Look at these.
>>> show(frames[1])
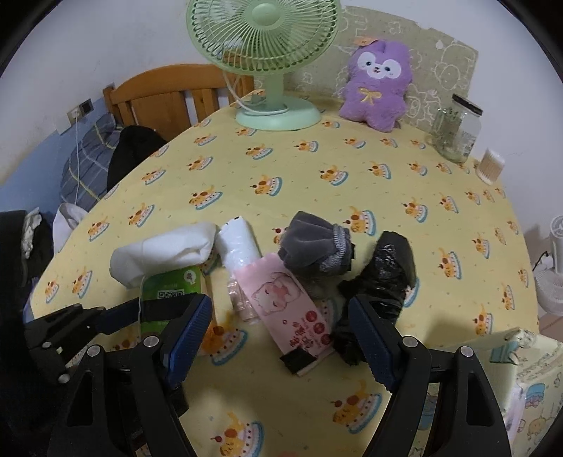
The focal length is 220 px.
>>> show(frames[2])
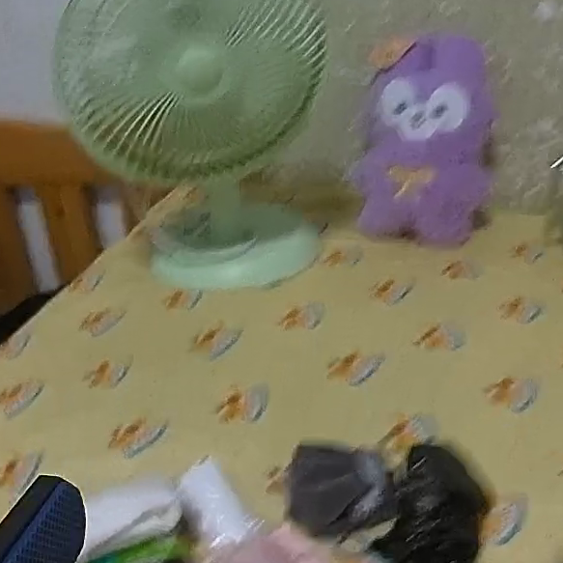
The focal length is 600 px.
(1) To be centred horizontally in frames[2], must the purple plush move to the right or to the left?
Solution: left
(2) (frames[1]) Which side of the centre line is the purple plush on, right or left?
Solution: right
